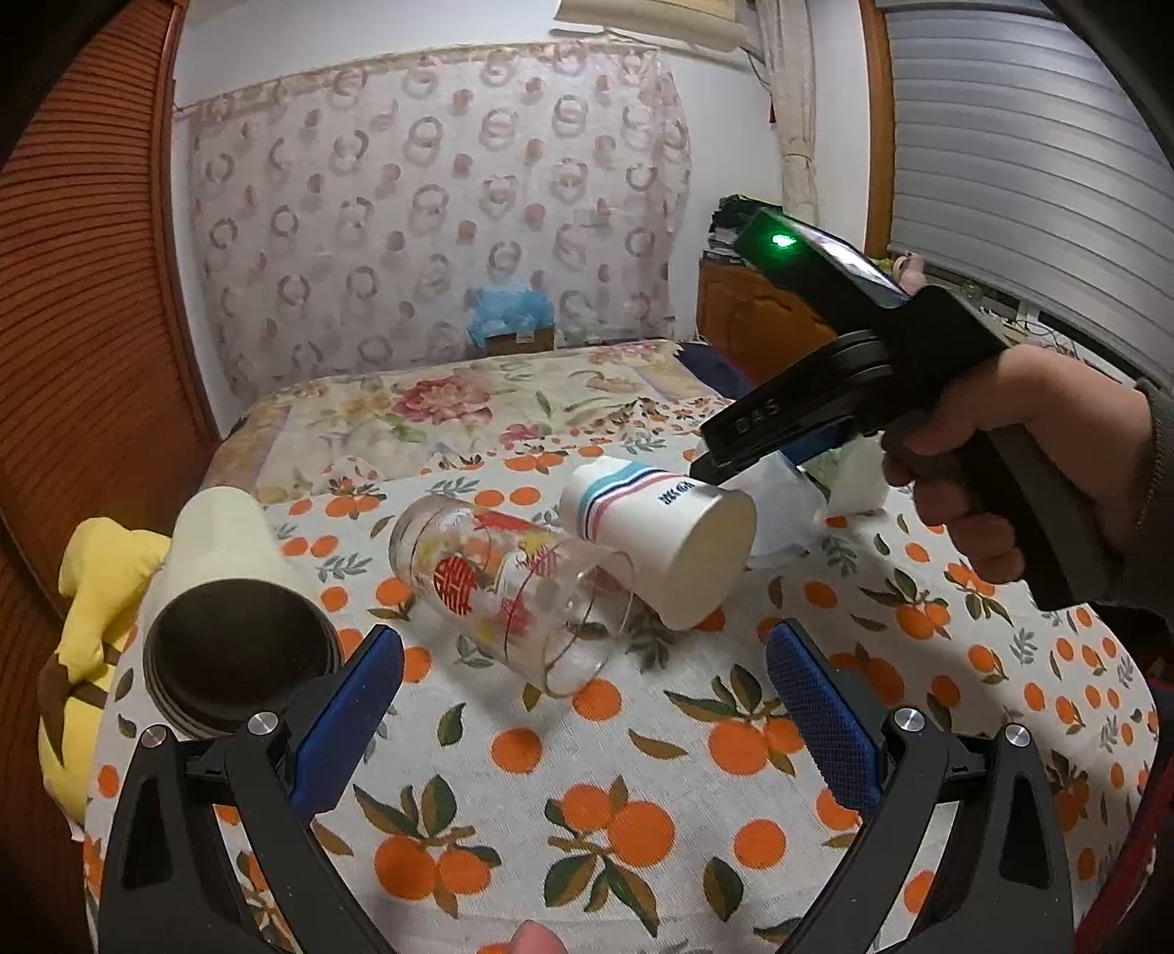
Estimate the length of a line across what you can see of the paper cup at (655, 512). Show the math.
True size ~ 9.7 cm
Edge pixels: (599, 459), (733, 585)
Apparent size = sqrt((733 - 599)**2 + (585 - 459)**2) = 184 px
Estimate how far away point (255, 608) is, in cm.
18.0
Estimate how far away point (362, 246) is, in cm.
153.6
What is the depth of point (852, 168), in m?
1.344
